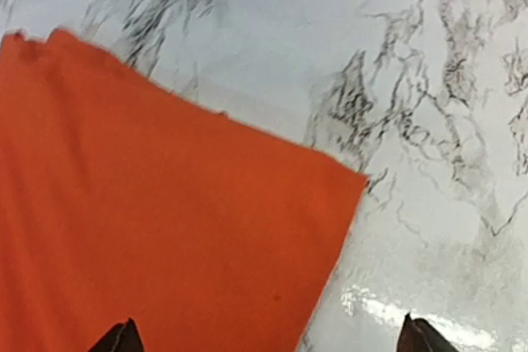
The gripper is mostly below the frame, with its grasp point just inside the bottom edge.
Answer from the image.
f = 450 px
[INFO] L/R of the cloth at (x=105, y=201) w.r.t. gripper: left
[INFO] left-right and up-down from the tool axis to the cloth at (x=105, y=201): left 0.072m and down 0.026m
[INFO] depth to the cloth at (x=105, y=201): 0.187m
